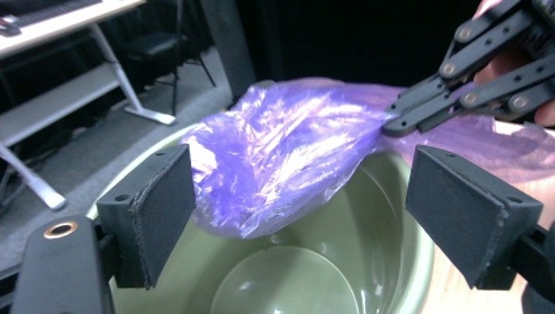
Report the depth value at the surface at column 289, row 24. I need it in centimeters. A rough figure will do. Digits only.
127
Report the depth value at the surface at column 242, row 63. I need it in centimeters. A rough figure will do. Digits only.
156
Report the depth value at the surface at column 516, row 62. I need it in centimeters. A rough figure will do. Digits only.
17
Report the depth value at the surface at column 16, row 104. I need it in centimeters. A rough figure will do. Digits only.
155
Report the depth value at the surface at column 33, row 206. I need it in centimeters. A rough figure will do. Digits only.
146
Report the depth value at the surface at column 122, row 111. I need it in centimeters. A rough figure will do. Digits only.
208
